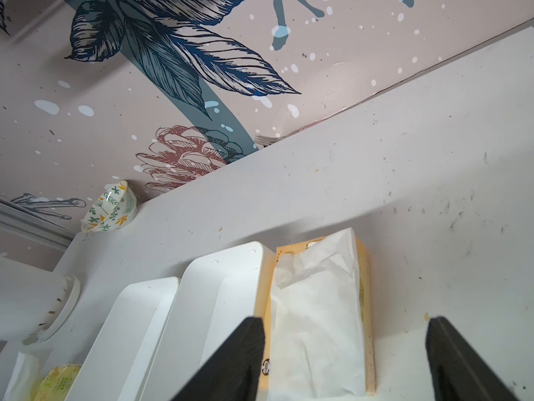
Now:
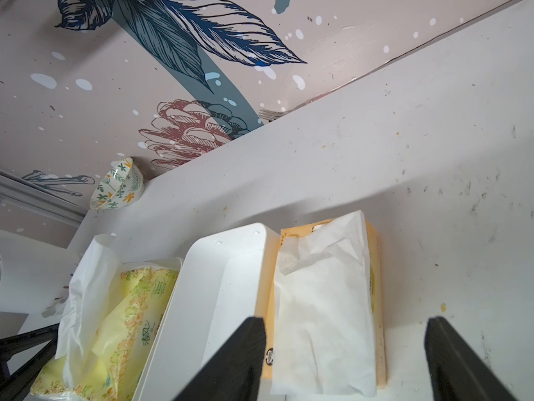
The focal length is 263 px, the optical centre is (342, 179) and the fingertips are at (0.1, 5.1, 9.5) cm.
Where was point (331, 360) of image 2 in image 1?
[325, 366]
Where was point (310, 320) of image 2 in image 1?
[304, 330]
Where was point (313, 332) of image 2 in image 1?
[307, 341]
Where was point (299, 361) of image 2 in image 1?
[294, 369]
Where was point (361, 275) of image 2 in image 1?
[351, 286]
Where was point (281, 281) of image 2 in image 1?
[278, 294]
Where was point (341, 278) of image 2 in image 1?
[334, 289]
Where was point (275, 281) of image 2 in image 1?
[271, 295]
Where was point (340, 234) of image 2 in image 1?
[332, 249]
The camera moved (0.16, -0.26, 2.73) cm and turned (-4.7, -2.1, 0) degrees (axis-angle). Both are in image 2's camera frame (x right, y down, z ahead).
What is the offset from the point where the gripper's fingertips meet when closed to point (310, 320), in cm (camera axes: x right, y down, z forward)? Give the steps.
In image 1: (304, 330)
Lens distortion: small, but non-square pixels can throw off triangulation
Depth by eye ≈ 20.7 cm
Right of the camera ≈ -2.5 cm
Down from the camera ≈ 10.4 cm
From the fingertips = (right, down, depth) - fingertips = (-2.5, 10.4, 20.7) - (0.1, 5.1, 9.5) = (-2.6, 5.3, 11.2) cm
Between the fingers? no
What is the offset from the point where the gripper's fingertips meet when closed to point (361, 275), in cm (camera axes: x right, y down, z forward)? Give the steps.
In image 1: (351, 286)
Lens distortion: small, but non-square pixels can throw off triangulation
Depth by eye ≈ 20.1 cm
Right of the camera ≈ 1.5 cm
Down from the camera ≈ 6.8 cm
From the fingertips = (right, down, depth) - fingertips = (1.5, 6.8, 20.1) - (0.1, 5.1, 9.5) = (1.4, 1.7, 10.6) cm
Between the fingers? no
